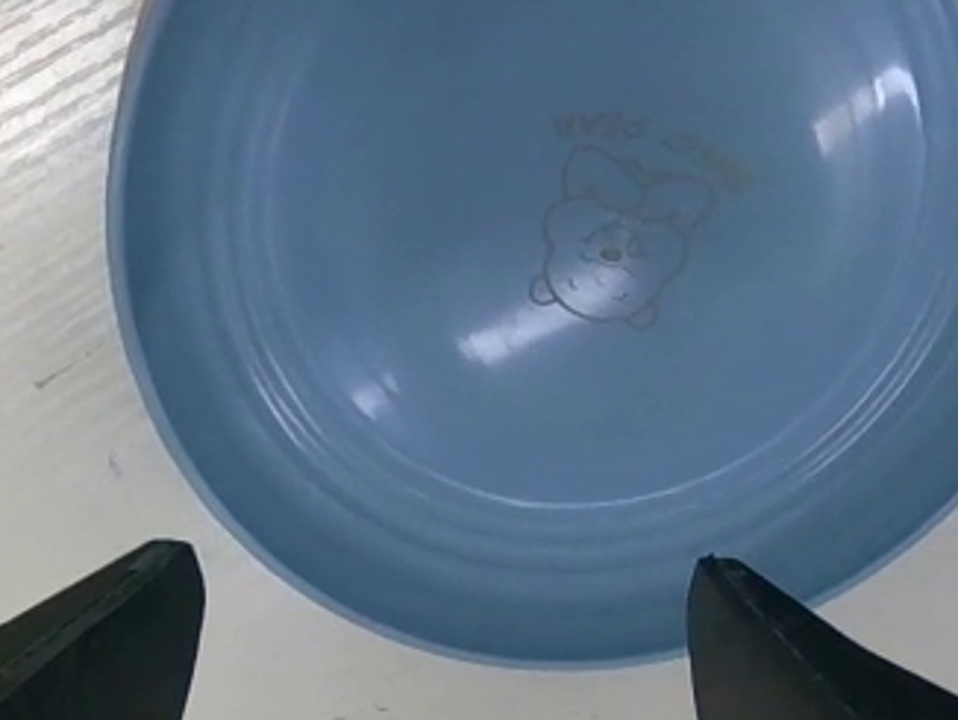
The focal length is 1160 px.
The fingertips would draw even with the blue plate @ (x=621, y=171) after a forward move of 0.12 meters.
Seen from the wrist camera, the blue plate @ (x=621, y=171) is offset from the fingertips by 0.04 meters to the right.
